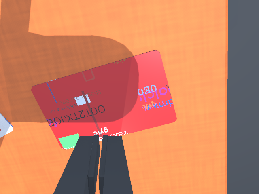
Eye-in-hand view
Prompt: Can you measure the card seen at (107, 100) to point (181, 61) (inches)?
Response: Somewhere around 2.1 in.

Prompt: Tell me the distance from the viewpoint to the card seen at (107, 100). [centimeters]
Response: Depth: 17.9 cm.

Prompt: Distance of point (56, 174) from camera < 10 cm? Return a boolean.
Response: false

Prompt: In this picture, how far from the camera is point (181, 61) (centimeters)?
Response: The camera is 16.8 cm from point (181, 61).

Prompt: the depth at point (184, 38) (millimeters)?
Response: 161 mm, roughly.

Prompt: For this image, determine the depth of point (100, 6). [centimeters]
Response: Estimated at 15.1 cm.

